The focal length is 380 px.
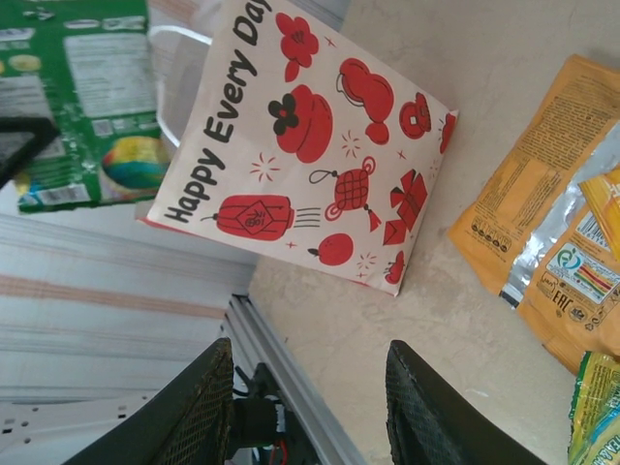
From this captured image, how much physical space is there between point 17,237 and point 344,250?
0.575 meters

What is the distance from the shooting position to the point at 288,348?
0.574 m

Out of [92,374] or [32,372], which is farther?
[92,374]

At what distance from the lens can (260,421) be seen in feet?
1.646

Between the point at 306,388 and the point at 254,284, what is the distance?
0.265 m

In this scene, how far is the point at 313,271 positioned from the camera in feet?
1.839

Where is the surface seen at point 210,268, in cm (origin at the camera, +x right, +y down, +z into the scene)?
(-19.7, 7.9, 77.7)

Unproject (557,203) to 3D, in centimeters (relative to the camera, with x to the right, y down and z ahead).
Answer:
(17.0, -1.8, 25.8)

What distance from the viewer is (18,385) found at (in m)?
0.689

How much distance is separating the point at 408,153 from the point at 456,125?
88 millimetres

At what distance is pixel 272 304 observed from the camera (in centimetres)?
64.8

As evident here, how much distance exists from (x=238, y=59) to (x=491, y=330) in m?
0.282

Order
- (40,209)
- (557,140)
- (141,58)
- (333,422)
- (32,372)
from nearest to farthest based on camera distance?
(557,140)
(141,58)
(40,209)
(333,422)
(32,372)

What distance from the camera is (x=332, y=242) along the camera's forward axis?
1.090 feet

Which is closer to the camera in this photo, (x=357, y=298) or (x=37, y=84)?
(x=37, y=84)

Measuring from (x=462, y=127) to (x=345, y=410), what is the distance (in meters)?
0.335

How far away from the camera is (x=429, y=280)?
1.235ft

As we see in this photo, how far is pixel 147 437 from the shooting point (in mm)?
55

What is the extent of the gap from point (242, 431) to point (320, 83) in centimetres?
43.1

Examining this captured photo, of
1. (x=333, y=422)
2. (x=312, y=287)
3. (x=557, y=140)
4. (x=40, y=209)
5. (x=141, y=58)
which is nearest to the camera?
(x=557, y=140)

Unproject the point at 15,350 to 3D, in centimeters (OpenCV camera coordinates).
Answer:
(-51.6, 21.2, 66.8)

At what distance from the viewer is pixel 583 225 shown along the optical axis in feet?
0.801

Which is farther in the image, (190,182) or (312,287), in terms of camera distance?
(312,287)
